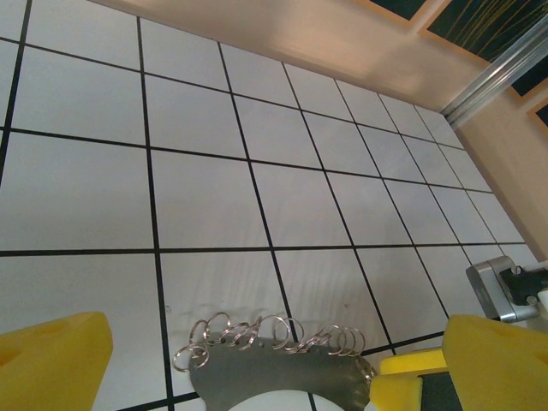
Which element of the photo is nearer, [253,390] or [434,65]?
[253,390]

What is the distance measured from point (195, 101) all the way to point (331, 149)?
0.178 metres

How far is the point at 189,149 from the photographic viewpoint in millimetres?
320

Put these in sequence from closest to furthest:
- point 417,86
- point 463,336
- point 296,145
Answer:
point 463,336 < point 296,145 < point 417,86

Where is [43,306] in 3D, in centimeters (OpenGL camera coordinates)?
(-13.6, -5.9, -19.9)

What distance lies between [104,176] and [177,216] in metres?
0.063

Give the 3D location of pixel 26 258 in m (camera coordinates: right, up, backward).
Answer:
(-0.153, -0.032, -0.209)

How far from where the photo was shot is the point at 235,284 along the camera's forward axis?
0.267 meters

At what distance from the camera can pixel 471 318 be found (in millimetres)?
85

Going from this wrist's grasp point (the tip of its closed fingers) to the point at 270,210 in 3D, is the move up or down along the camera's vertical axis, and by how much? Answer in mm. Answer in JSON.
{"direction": "up", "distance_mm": 32}

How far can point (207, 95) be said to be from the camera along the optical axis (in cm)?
37.4

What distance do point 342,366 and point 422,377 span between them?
9.8 centimetres

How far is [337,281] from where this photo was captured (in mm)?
319

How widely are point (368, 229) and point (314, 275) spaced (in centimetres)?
10.8

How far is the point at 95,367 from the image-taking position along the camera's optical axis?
8.8cm

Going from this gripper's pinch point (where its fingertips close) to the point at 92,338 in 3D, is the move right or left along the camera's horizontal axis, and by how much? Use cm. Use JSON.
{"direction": "left", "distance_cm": 4.7}

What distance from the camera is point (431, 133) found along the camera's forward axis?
61.7cm

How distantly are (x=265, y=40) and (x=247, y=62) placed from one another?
70 mm

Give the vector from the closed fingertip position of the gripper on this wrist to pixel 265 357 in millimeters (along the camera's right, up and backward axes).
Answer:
(-7, -75, -152)

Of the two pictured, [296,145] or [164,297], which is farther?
[296,145]

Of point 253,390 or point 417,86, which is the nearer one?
point 253,390

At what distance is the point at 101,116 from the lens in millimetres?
292

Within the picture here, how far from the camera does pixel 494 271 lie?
21.8 centimetres

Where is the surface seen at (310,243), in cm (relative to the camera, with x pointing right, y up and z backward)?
(3.7, -3.5, -32.9)

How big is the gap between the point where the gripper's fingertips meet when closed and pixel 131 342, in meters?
0.157

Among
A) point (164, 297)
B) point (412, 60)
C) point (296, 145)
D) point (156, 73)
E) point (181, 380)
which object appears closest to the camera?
point (181, 380)

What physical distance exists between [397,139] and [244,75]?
0.266 m
